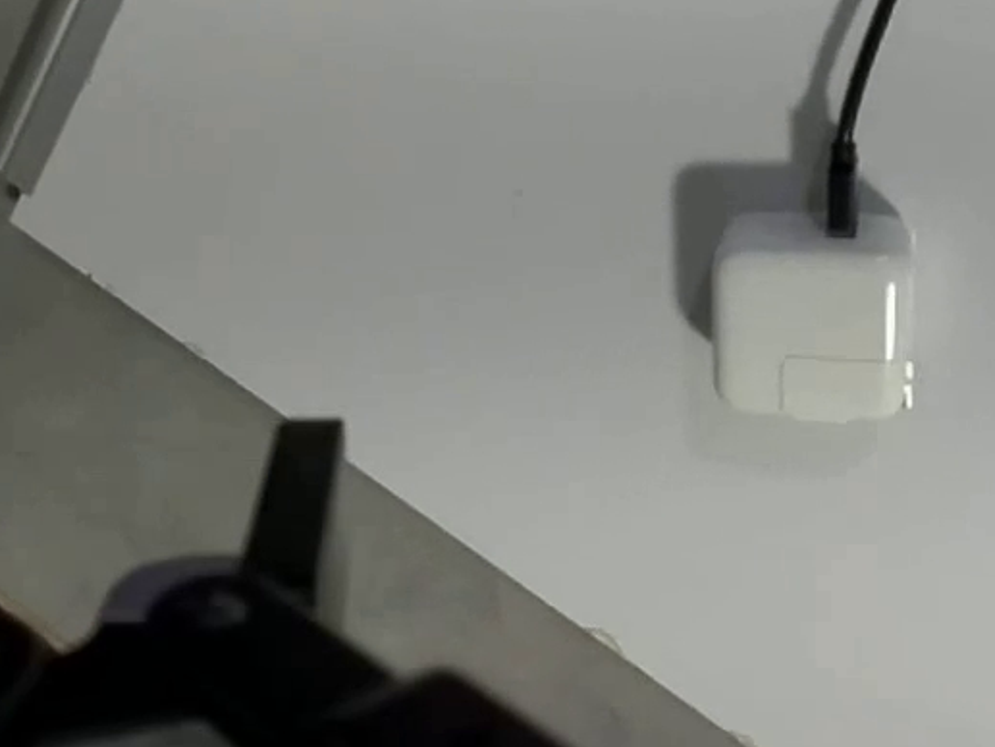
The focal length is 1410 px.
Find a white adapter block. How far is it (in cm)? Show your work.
Position in the image: (814, 290)
Edges: (811, 217), (811, 419)
Span in the image = 419 - 217 = 202 px
Real span ≈ 4.8 cm
Distance = focal length * real span / span in the image = 1410 * 4.8 / 202 = 33.5 cm
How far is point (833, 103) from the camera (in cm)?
33.9
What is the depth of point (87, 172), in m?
0.412
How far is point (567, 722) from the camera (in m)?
0.452
